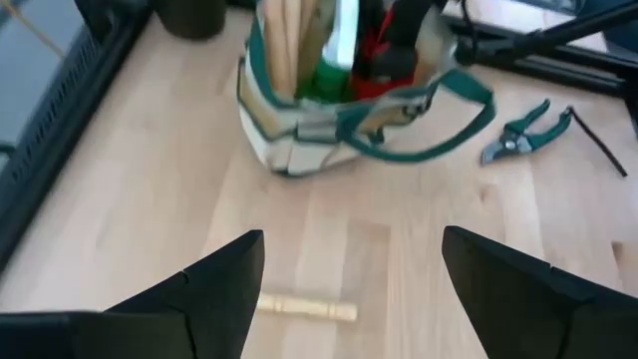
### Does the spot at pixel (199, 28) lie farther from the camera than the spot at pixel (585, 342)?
Yes

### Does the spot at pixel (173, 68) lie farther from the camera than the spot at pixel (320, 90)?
Yes

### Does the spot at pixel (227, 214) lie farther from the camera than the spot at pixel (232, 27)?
No

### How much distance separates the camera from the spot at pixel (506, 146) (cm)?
41.5

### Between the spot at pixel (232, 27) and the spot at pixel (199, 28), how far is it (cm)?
5.5

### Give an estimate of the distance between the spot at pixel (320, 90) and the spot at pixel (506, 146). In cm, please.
27.4

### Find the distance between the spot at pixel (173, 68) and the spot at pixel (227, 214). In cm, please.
20.6

